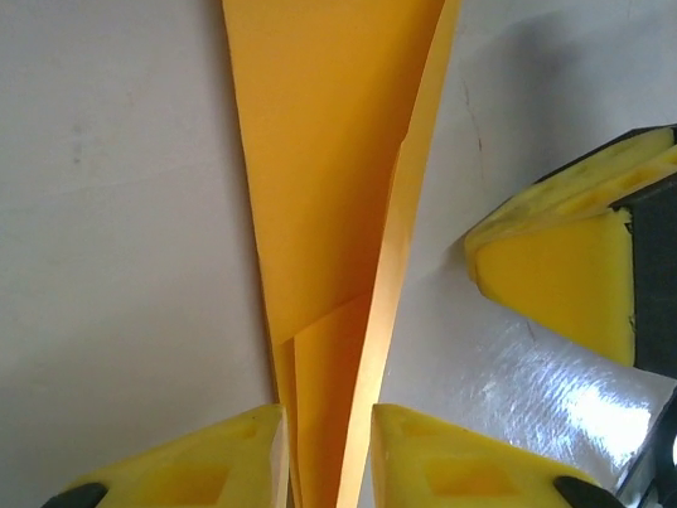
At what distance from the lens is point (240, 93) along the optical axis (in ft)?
0.334

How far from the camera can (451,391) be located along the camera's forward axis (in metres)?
0.161

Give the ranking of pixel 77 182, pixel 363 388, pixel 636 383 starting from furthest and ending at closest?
pixel 636 383 → pixel 363 388 → pixel 77 182

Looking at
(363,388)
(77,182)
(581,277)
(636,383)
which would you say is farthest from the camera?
(636,383)

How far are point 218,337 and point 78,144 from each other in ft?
0.153

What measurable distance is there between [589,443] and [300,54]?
8.72 inches

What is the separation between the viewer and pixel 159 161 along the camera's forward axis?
9.3 centimetres

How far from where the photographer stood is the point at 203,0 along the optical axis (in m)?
0.095

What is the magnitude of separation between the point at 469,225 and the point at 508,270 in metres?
0.034

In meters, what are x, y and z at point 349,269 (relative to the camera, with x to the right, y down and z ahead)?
(0.003, 0.004, 0.126)

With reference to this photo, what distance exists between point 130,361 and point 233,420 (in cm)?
2.5

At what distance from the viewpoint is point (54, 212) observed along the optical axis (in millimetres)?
82

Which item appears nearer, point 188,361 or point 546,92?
point 188,361

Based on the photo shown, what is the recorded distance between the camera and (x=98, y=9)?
8.3 centimetres

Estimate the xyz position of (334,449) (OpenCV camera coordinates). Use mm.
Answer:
(-1, 50, 126)

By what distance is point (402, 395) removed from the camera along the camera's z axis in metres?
0.146

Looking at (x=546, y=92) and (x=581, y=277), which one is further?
(x=546, y=92)

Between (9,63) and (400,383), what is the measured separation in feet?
0.391

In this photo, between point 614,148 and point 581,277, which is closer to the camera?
point 581,277

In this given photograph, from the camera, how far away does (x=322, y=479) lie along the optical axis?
0.125 meters

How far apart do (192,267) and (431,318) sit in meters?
0.079

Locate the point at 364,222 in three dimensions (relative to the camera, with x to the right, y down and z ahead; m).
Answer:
(0.007, -0.008, 0.128)

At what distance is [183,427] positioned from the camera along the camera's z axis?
102 mm
